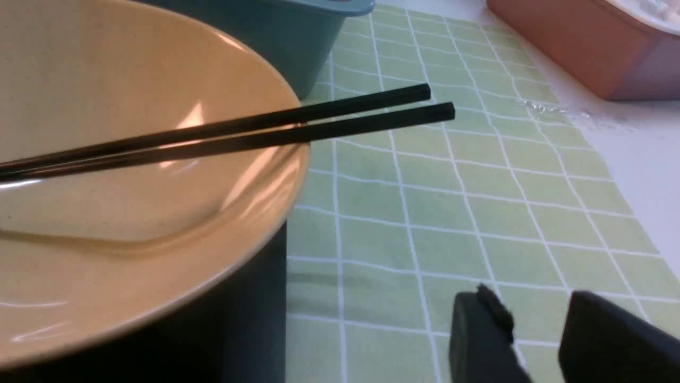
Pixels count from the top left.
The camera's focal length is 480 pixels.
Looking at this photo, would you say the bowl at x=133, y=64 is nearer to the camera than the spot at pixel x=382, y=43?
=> yes
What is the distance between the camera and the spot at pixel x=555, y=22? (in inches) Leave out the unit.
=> 20.8
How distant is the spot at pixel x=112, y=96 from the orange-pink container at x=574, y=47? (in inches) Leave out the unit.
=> 17.9
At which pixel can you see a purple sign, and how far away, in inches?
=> not in this picture
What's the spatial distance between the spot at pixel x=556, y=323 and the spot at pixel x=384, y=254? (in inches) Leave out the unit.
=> 4.3
